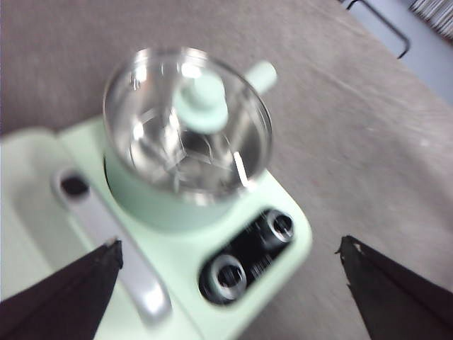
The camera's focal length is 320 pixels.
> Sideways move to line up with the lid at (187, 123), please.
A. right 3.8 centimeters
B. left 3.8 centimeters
B. left 3.8 centimeters
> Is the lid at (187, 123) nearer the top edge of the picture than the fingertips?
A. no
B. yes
B. yes
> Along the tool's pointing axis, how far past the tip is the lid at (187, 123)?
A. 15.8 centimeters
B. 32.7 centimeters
A. 15.8 centimeters
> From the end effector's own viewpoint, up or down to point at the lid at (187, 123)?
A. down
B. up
B. up
